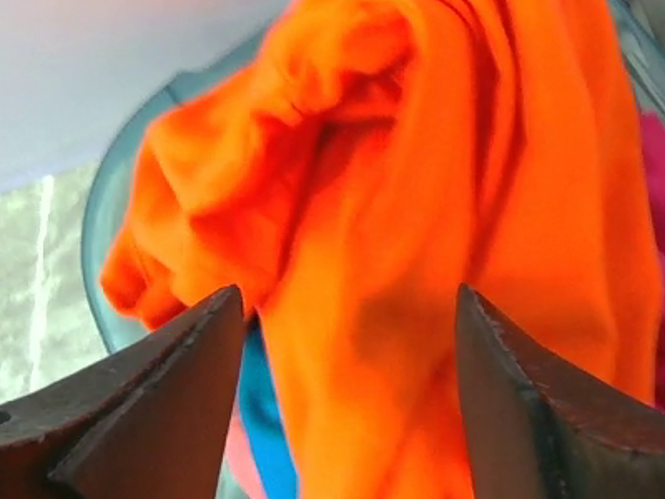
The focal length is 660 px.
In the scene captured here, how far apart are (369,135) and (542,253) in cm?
6.7

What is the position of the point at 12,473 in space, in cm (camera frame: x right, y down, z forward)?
(-2.7, 1.9, 5.8)

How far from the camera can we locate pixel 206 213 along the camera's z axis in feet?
0.625

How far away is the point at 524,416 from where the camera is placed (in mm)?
79

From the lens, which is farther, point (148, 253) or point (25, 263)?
point (25, 263)

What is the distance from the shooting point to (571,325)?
155mm

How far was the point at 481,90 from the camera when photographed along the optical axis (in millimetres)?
154

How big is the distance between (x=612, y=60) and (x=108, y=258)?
0.680 ft

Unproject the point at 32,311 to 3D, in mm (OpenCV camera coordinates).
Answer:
(-173, 36, 388)

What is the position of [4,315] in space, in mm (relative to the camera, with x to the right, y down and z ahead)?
(-191, 38, 392)

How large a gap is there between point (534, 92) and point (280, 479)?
0.149m

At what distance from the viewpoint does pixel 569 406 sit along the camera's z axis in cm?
8.1

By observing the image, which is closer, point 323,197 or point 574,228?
point 574,228

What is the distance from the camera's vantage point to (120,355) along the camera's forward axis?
0.349 ft

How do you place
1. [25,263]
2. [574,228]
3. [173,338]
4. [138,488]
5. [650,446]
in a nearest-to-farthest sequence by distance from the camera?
[650,446]
[138,488]
[173,338]
[574,228]
[25,263]

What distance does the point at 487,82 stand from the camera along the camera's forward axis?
153 mm

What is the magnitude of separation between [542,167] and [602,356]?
0.158 feet

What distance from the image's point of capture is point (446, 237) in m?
0.153

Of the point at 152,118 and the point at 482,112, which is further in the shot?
the point at 152,118

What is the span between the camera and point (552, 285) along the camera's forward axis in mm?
155

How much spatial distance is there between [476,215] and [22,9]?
206mm

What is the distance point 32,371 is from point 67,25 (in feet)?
0.672

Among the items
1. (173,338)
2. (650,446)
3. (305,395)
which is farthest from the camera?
(305,395)
